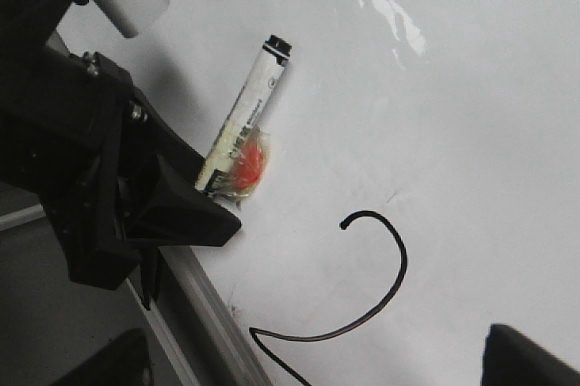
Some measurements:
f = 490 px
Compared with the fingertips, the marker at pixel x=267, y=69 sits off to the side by 2.9 centimetres left.
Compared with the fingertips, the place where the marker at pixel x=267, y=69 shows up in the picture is higher.
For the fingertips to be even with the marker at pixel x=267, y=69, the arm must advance 18.8 centimetres.
